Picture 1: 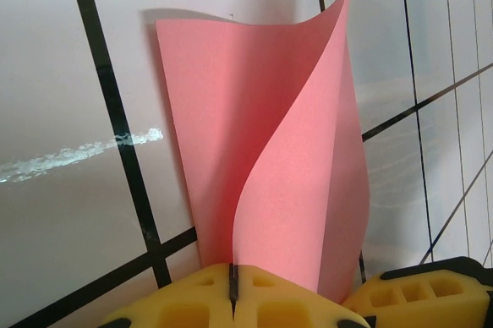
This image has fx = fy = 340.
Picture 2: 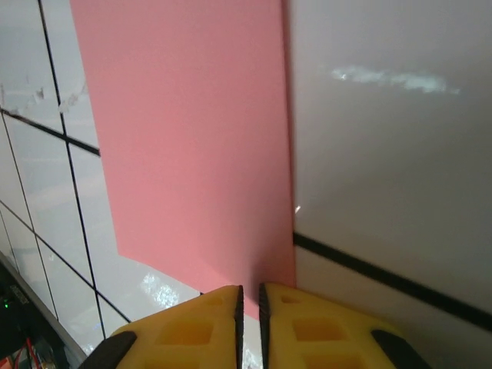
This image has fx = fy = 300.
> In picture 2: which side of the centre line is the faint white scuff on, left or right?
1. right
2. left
1.
